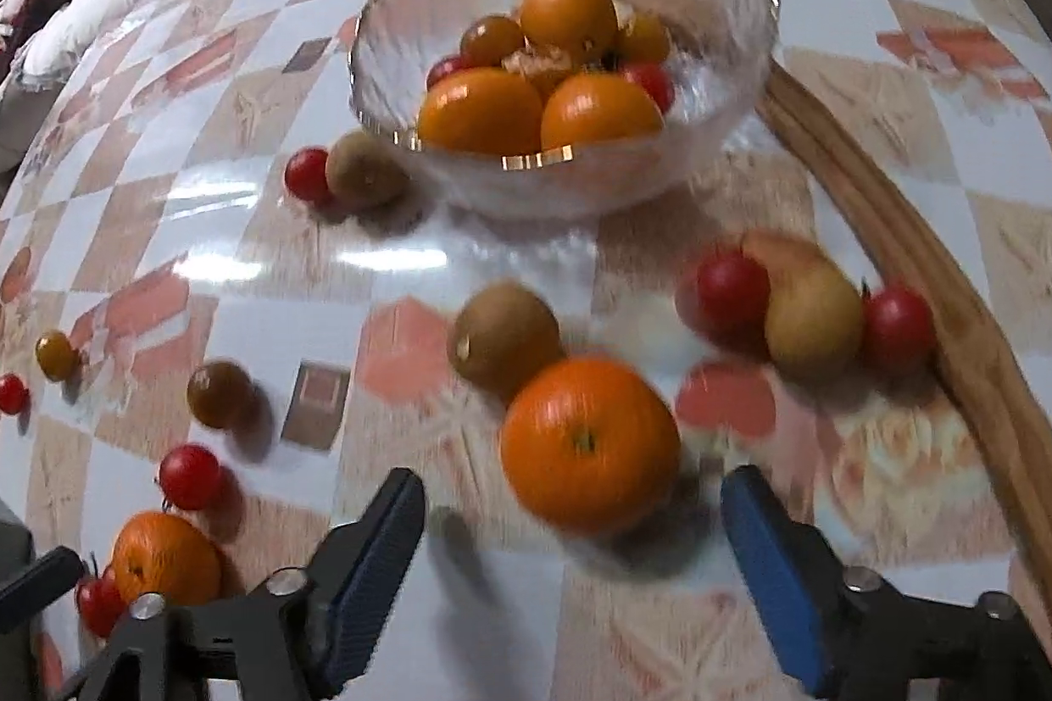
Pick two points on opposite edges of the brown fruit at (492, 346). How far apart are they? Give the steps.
Actual size ≈ 2.6 cm
Endpoints: (459, 374), (546, 304)
Size in the image = √((546 − 459)² + (374 − 304)²) = 112 px
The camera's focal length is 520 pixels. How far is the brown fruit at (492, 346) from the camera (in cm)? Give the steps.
Distance = focal length × actual size ÷ size in the image = 520 × 2.6 ÷ 112 = 12.1 cm
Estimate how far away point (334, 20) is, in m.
0.210
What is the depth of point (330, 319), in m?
0.149
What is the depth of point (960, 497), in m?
0.113
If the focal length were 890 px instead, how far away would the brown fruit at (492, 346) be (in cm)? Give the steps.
Distance = focal length × actual size ÷ size in the image = 890 × 2.6 ÷ 112 = 20.7 cm
